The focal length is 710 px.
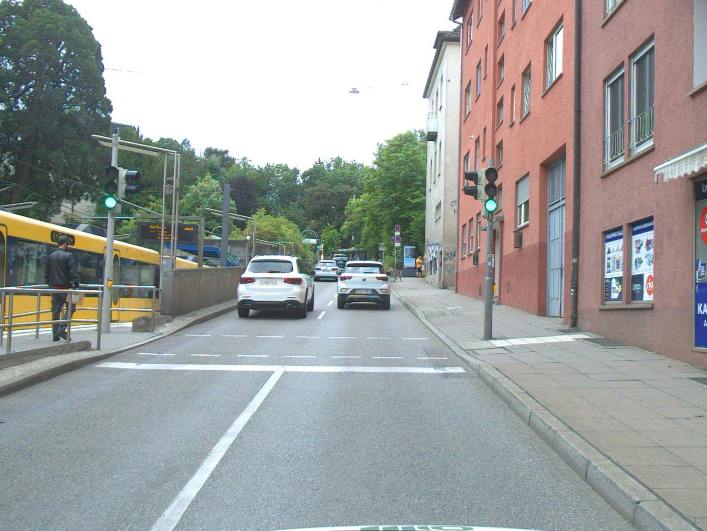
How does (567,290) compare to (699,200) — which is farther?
(567,290)

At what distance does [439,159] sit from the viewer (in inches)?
1611

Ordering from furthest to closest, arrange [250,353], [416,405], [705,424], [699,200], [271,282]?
1. [271,282]
2. [250,353]
3. [699,200]
4. [416,405]
5. [705,424]

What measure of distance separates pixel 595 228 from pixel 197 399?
877cm

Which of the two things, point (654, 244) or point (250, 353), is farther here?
point (250, 353)

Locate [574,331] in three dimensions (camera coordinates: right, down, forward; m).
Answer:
(4.24, 1.21, 13.59)

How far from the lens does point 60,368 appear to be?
9317mm

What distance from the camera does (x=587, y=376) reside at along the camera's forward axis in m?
8.54

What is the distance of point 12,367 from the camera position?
8990 millimetres

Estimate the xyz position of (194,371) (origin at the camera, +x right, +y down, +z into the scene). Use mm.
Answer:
(-2191, 1392, 9960)

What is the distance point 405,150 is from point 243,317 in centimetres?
4407

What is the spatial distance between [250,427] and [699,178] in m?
6.74

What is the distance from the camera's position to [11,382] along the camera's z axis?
812 cm

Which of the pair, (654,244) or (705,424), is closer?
(705,424)

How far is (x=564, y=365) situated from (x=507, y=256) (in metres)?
12.5

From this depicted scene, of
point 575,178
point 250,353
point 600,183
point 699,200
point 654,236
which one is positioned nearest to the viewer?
point 699,200

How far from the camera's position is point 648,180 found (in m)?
11.2

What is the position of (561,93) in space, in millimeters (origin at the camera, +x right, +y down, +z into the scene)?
(4782, -3760, 16208)

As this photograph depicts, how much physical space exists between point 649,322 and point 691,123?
300 cm

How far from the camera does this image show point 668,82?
10.8 m

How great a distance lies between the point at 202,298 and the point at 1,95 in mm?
38841

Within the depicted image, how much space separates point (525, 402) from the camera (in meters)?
7.15

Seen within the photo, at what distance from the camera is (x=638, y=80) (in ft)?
39.3
